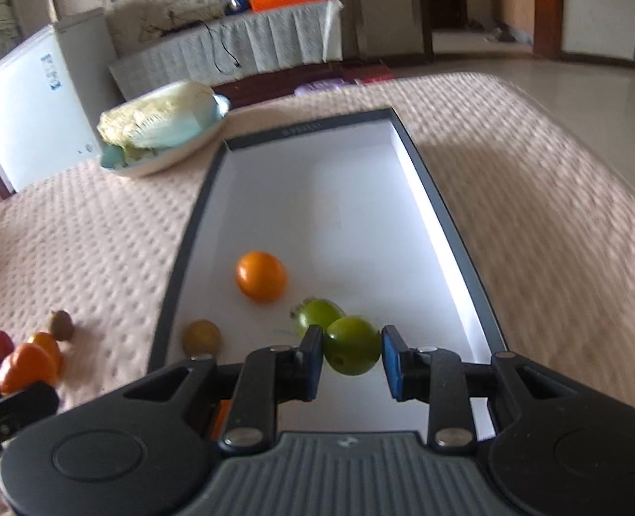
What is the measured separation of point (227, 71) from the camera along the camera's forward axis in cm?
157.1

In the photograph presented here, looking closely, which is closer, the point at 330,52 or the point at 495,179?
the point at 495,179

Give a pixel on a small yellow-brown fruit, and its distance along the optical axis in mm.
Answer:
[202,336], 202 mm

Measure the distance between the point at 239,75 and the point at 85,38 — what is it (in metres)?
0.950

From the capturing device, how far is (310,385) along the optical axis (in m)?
0.096

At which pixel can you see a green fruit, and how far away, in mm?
(352, 353), 130 mm

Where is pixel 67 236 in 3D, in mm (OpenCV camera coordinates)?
(-312, -23, 367)

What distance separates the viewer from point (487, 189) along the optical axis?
0.273 m

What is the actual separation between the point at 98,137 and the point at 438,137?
1.851 m

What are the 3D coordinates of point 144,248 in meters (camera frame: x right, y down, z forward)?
(-0.164, -0.008, 0.311)

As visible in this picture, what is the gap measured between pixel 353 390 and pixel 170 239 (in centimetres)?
22.0

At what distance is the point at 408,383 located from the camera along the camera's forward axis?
3.69 inches

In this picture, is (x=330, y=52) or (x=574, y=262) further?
(x=330, y=52)

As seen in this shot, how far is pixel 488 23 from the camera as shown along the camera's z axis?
102.94 inches

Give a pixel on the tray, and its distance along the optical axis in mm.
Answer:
[189, 238], 246 mm

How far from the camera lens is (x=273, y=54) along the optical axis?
59.93 inches

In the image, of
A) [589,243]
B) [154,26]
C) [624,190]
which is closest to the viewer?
[589,243]

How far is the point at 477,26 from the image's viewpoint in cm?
259.6

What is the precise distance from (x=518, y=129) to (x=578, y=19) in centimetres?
247.8

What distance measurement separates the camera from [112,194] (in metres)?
0.412
